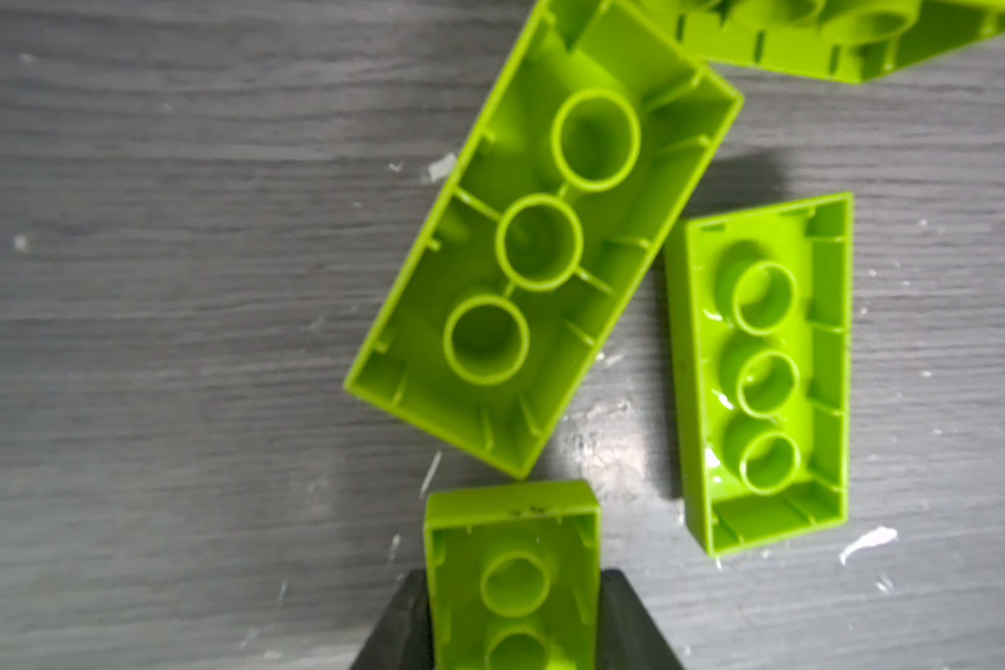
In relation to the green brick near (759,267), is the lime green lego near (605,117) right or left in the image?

Left

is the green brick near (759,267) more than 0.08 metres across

Nope

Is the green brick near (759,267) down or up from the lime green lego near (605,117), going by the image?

Down

